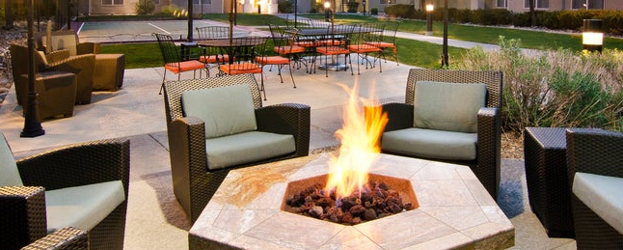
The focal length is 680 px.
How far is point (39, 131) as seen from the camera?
26.2ft

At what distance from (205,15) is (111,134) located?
35783 millimetres

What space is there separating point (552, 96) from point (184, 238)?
4.41 m

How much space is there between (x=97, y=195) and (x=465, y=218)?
2.08m

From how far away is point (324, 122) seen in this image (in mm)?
8507

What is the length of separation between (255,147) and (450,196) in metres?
1.90

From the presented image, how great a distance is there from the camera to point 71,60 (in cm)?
961

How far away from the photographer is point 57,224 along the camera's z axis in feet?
11.7

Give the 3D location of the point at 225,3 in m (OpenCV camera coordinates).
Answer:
(-6.13, -8.66, 48.22)

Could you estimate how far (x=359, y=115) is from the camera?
7874mm

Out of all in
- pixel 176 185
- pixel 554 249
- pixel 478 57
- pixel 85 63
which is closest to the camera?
pixel 554 249

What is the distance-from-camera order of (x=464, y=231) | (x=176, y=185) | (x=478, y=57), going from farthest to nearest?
(x=478, y=57)
(x=176, y=185)
(x=464, y=231)

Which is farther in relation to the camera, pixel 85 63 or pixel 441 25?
pixel 441 25

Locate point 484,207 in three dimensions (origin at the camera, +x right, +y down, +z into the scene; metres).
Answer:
(0.92, 0.44, 3.58)

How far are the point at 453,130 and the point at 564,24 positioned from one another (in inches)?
965

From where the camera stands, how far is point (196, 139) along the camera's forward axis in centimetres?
478

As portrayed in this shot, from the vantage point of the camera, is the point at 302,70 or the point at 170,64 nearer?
the point at 170,64

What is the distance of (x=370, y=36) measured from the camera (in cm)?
1745

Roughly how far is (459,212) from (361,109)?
537 centimetres

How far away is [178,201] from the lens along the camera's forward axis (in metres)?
5.23

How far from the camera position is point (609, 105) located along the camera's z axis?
734cm

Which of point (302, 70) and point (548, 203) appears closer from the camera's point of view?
point (548, 203)

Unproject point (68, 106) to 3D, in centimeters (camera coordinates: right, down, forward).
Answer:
(-316, -24, 899)
